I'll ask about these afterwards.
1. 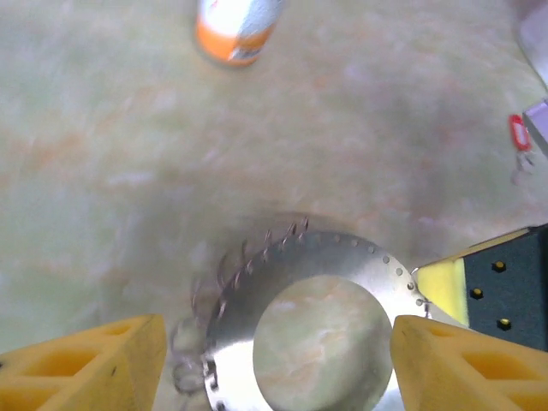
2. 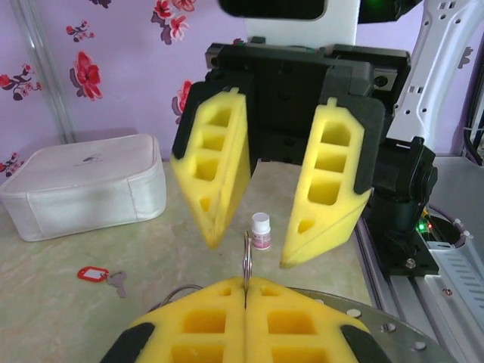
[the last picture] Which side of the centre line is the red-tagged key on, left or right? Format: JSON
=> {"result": "left"}
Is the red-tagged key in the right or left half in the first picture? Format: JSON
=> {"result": "right"}
